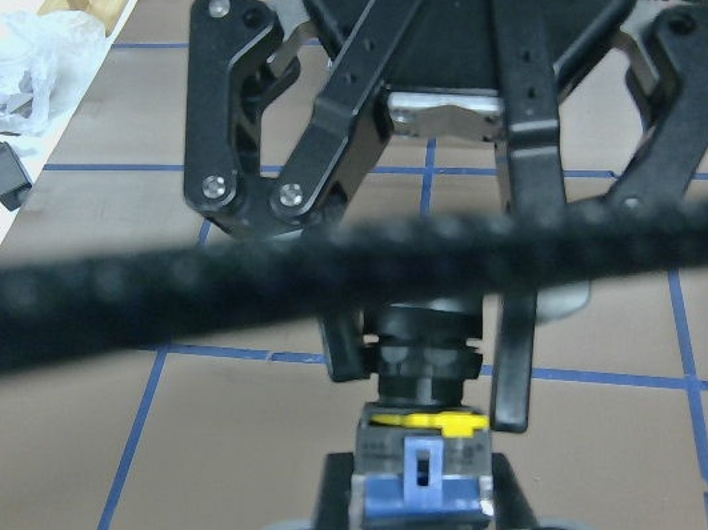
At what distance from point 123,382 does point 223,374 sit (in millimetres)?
96

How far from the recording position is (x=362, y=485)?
0.127 metres

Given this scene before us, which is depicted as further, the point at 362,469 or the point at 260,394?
the point at 260,394

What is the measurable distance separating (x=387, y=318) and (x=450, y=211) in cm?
53.4

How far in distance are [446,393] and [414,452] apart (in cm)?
1.6

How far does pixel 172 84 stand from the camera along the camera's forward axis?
83.3cm

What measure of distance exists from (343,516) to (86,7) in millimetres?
1080

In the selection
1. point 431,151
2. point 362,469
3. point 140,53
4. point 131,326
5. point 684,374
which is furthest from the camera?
point 140,53

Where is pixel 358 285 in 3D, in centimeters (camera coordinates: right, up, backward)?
(0.1, -0.4, -11.1)

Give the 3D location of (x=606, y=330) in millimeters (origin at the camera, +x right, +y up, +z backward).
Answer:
(227, -60, -553)

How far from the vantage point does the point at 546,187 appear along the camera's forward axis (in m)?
0.135

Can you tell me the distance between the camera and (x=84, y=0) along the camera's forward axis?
100.2 cm

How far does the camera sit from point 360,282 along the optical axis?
0.110 m

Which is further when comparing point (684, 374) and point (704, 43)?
point (684, 374)

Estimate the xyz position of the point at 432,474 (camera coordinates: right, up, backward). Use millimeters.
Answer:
(16, -43, -125)

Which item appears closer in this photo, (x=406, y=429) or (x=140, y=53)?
(x=406, y=429)

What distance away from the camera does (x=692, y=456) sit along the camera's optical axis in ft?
1.585

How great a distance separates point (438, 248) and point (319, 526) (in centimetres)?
6.1

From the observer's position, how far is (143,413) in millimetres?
565

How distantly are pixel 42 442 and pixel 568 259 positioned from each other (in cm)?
57.0

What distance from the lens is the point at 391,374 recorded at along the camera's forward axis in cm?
13.6

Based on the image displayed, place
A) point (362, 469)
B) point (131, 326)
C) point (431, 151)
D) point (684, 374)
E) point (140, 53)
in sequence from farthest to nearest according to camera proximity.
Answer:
point (140, 53) → point (431, 151) → point (684, 374) → point (362, 469) → point (131, 326)

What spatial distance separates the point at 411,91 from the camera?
14.4 centimetres
